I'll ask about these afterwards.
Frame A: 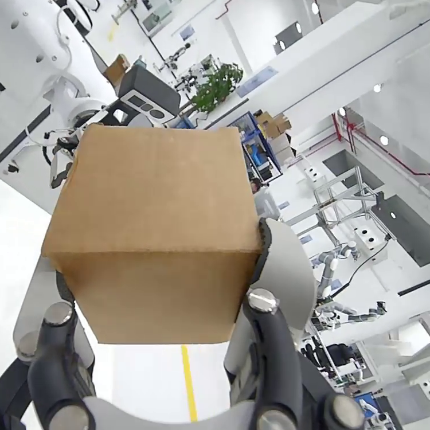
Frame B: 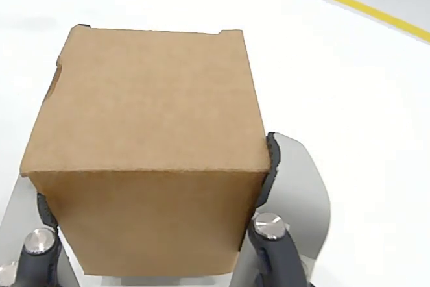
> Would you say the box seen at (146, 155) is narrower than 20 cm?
yes
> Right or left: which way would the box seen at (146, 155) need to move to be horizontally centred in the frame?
right
